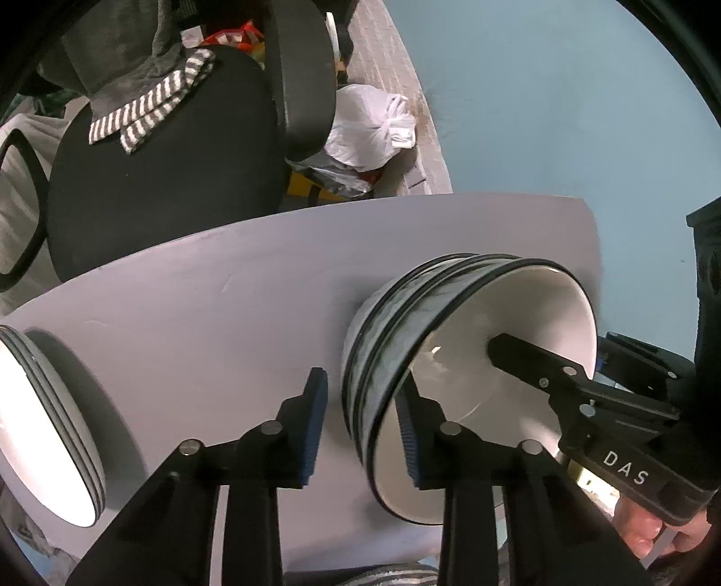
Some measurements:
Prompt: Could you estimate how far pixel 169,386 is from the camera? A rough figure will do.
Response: Depth: 5 inches.

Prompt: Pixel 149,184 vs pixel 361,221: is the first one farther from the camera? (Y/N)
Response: Y

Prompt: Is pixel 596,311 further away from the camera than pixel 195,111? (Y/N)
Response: N

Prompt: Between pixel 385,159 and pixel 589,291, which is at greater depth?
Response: I think pixel 385,159.

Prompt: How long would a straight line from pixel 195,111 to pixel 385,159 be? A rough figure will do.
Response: Approximately 15 inches.

